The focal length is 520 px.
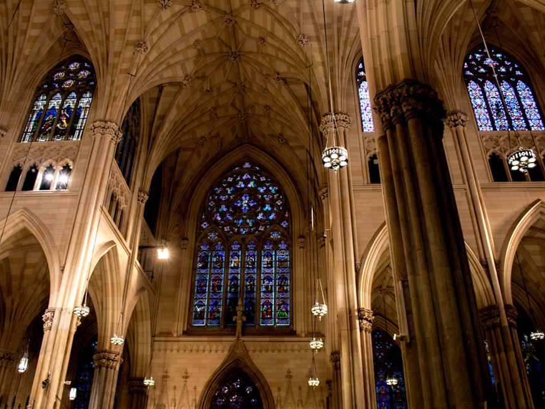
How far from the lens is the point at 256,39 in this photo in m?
22.0

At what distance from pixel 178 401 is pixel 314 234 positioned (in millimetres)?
9968

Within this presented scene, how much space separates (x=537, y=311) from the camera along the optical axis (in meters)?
19.5

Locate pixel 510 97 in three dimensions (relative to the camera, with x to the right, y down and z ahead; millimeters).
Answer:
(8781, -3965, 19385)

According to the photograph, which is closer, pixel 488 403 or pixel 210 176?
pixel 488 403

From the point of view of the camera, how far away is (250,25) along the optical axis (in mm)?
21450

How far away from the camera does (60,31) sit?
20690mm

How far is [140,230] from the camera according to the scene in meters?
22.2

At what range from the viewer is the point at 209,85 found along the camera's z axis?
24.3 meters

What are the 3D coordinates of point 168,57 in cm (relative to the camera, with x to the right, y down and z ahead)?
(-423, -598, 2124)

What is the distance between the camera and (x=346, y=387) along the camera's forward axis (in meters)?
14.0

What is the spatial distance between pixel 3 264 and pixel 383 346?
1612 cm

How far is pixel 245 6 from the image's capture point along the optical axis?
20.8m

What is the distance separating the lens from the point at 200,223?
27446 mm

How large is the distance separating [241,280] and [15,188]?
11404 millimetres

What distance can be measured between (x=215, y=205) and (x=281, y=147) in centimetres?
472

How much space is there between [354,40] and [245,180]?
11506 millimetres

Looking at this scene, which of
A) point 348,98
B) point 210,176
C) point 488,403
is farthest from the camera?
point 210,176

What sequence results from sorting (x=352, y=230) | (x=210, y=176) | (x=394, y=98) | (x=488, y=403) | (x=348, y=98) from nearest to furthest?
1. (x=488, y=403)
2. (x=394, y=98)
3. (x=352, y=230)
4. (x=348, y=98)
5. (x=210, y=176)

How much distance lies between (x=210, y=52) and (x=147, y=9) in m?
3.59

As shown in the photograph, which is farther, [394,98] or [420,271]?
[394,98]

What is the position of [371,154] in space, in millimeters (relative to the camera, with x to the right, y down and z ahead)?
(3350, -1697, 17804)

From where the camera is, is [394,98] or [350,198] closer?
[394,98]
